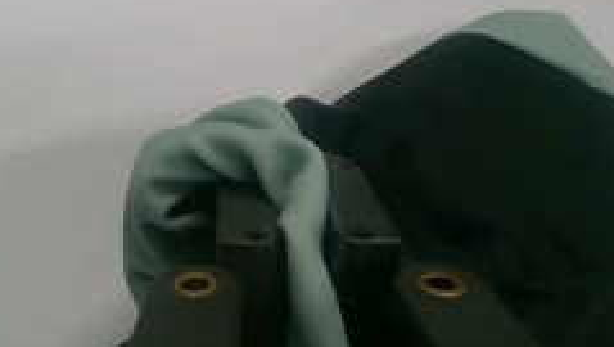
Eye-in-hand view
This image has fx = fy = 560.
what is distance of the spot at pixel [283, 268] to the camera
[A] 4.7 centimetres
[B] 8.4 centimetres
B
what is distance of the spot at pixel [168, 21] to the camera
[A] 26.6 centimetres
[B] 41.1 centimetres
A
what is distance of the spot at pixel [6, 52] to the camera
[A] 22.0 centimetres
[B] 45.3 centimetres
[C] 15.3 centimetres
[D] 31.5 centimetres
A
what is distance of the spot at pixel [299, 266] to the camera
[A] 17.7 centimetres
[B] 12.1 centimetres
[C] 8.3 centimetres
C
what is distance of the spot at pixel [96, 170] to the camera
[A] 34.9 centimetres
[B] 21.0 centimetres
B
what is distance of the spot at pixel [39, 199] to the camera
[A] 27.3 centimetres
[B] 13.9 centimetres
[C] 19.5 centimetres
C
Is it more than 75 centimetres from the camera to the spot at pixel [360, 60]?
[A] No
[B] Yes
A
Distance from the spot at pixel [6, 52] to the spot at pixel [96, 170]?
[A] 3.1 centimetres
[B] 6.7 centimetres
B
